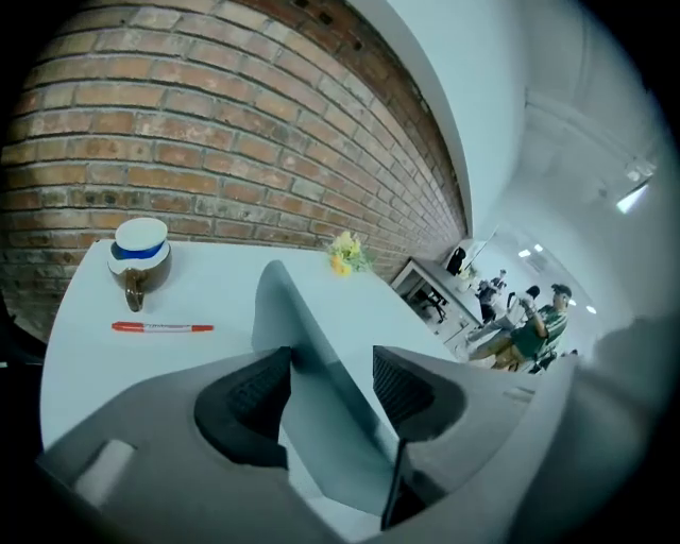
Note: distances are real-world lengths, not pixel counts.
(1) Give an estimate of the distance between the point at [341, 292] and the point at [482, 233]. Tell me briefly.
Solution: Approximately 3.239 metres.
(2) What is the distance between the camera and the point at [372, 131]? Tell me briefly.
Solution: Roughly 0.432 metres from the viewpoint.
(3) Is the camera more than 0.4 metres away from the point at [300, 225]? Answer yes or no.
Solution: yes
